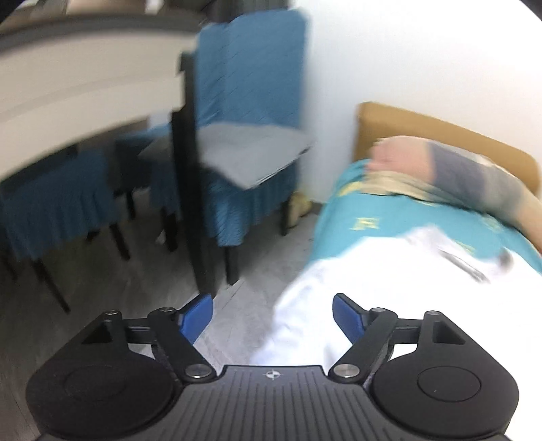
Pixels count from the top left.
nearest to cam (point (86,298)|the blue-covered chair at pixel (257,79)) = point (86,298)
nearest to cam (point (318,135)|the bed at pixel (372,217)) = bed at pixel (372,217)
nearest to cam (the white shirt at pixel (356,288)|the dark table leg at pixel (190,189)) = white shirt
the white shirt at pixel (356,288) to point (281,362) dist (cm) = 11.7
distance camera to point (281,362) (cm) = 21.3
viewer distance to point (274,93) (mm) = 775
